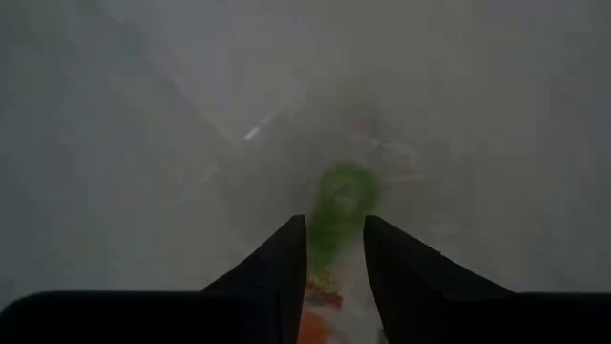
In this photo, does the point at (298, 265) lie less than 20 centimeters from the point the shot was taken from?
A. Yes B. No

A

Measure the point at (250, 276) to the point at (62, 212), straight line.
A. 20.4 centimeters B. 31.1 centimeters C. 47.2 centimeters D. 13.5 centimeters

D

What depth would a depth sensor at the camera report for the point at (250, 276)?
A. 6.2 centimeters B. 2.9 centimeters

A

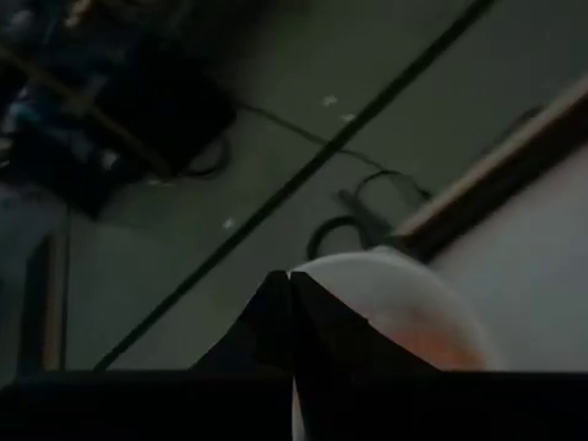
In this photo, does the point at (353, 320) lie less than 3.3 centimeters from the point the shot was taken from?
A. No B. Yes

A

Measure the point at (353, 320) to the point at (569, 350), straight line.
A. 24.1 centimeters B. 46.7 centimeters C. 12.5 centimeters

A

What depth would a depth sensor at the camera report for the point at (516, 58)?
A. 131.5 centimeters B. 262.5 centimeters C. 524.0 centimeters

A

